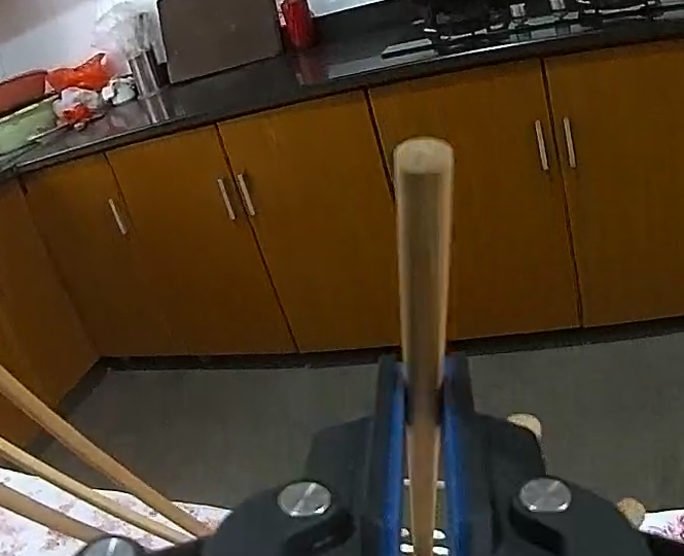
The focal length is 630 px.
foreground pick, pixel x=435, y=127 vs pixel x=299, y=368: Pixel x=435, y=127.
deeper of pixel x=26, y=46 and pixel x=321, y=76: Pixel x=26, y=46.
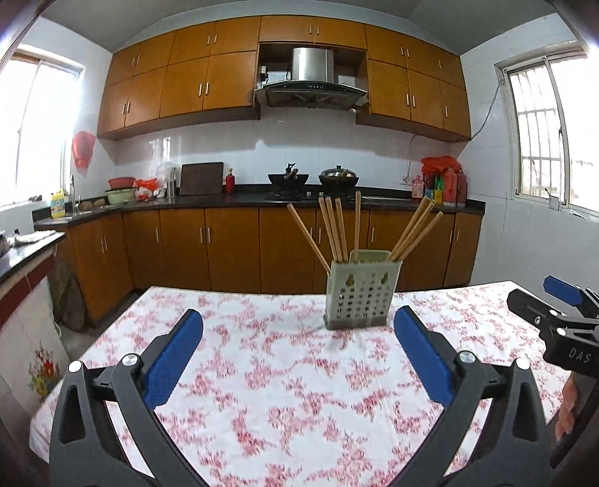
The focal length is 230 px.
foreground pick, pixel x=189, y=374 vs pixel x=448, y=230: Pixel x=189, y=374.
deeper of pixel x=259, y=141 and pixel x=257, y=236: Pixel x=259, y=141.
